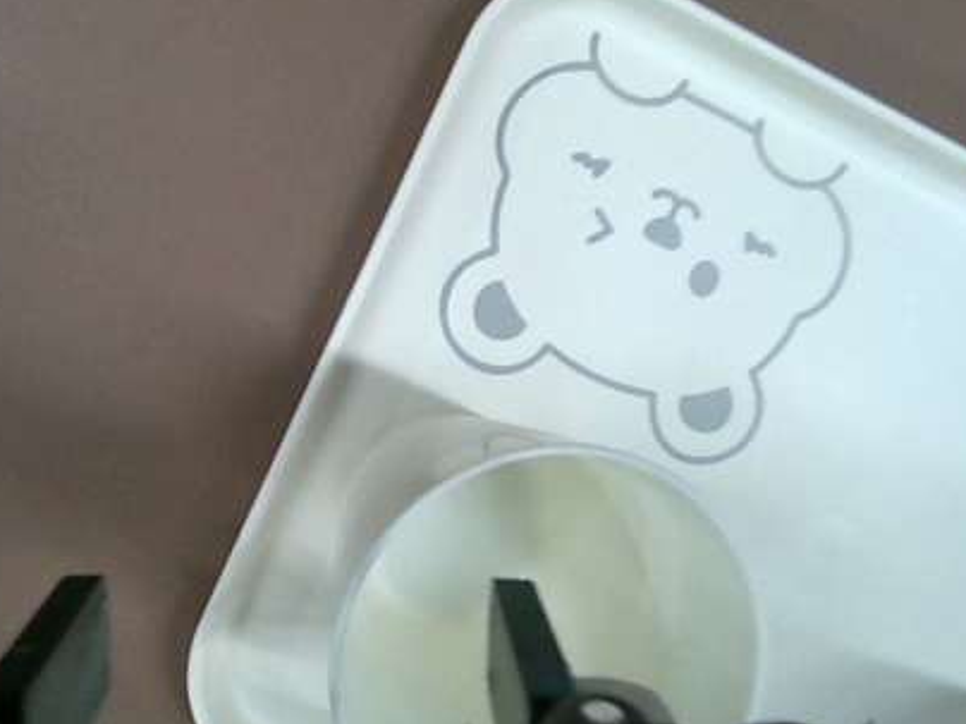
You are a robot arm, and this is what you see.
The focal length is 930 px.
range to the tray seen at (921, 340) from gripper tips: 7.6in.
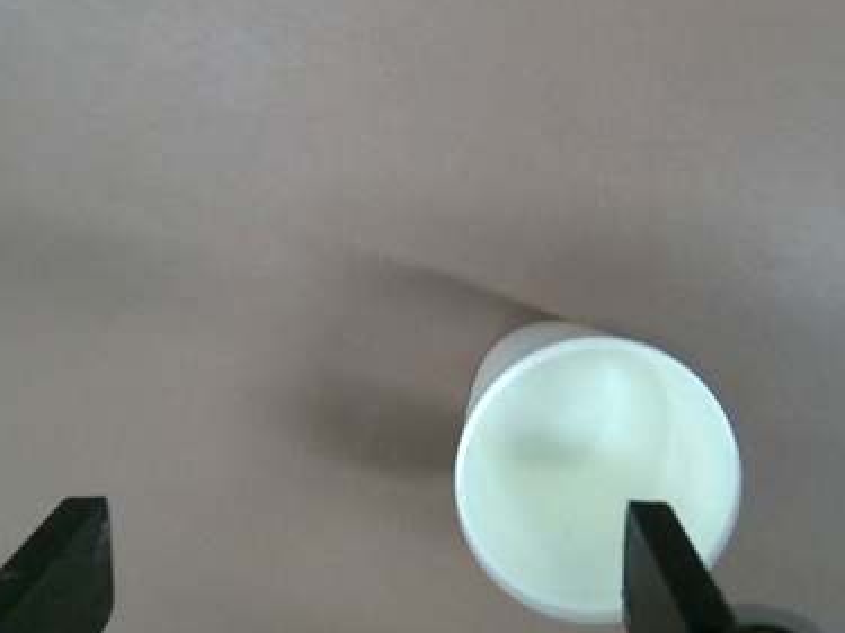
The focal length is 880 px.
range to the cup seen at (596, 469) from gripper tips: 5.2in.
